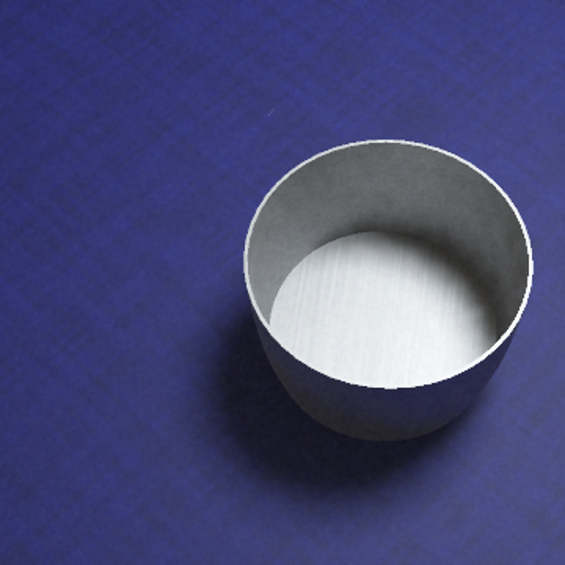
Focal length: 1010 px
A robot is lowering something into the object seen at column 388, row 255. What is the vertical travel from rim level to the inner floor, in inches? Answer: 2 in
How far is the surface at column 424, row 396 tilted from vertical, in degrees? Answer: 1 degree
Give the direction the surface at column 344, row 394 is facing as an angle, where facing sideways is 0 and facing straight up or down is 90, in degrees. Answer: 1 degree
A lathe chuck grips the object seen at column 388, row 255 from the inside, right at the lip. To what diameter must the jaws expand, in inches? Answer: 4 in
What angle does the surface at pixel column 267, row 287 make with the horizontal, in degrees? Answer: 83 degrees
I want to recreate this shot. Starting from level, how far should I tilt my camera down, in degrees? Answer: 60 degrees
